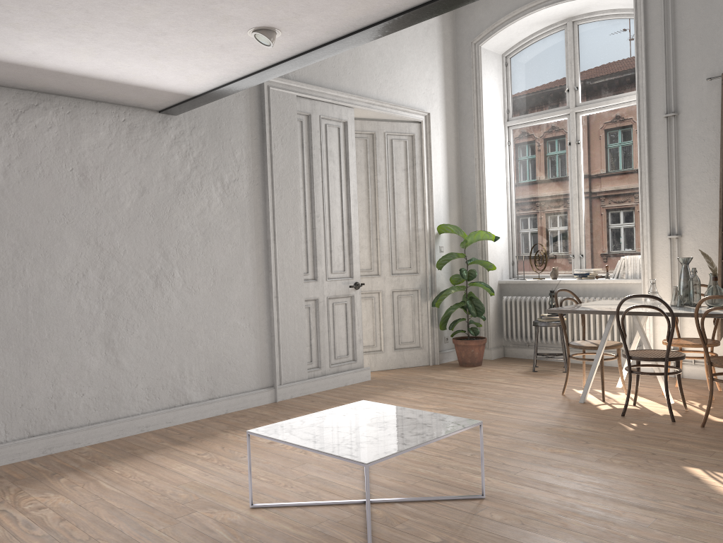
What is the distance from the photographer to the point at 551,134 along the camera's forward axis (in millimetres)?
7407

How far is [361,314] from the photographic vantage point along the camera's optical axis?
6504mm

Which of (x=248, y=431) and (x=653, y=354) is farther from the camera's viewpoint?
(x=653, y=354)

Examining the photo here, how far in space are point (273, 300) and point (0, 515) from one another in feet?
9.20

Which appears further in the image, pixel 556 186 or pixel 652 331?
pixel 556 186

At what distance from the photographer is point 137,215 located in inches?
187

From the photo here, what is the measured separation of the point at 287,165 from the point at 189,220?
3.81ft

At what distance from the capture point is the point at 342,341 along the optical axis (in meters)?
6.33

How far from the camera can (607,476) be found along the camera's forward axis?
344cm

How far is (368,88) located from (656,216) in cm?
318

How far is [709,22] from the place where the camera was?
5.73 meters

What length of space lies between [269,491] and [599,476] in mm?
1807

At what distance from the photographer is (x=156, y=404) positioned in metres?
4.85

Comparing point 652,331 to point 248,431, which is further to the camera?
point 652,331

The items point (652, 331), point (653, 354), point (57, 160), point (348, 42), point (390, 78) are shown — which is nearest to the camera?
point (348, 42)

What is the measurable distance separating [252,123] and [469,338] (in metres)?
3.49

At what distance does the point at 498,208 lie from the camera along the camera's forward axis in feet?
25.2

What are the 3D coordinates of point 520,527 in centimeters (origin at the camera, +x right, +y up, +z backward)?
(72, -113, -283)

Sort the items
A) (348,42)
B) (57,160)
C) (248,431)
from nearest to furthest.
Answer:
1. (248,431)
2. (348,42)
3. (57,160)

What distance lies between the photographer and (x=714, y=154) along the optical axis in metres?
5.75

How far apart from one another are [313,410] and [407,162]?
3.23 m

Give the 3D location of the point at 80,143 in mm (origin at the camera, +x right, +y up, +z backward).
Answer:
(-2004, 946, -4460)

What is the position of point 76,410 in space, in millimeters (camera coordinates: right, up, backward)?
(-2011, -941, -4419)
